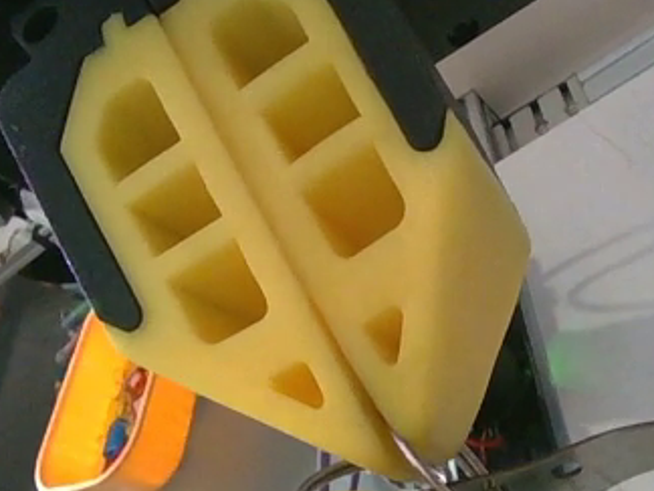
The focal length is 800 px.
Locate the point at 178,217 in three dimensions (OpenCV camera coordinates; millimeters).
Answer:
(-19, -4, 102)

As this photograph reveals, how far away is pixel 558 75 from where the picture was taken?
2.314 feet

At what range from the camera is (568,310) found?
0.536m

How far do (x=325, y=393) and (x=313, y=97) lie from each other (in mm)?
35

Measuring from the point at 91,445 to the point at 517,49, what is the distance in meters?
0.580

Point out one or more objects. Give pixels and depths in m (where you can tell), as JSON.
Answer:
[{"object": "orange container", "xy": [101, 419], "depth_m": 0.853}, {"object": "keyring", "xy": [422, 471]}, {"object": "keys", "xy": [317, 475]}]

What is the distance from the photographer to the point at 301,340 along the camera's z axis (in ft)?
0.299

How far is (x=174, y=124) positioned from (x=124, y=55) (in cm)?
1.2

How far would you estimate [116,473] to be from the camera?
27.90 inches

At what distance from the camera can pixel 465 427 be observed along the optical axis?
0.097 meters

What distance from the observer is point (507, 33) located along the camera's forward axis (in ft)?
2.287

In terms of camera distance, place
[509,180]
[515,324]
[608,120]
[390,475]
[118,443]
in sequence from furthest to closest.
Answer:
[118,443]
[509,180]
[608,120]
[515,324]
[390,475]

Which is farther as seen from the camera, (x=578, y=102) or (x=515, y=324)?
(x=578, y=102)

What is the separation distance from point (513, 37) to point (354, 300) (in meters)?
0.658

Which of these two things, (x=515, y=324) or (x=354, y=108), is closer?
(x=354, y=108)

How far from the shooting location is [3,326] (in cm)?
365.9

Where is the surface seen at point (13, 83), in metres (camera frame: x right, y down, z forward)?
(-0.041, -0.021, 0.107)

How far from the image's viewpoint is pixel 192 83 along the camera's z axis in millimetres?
98
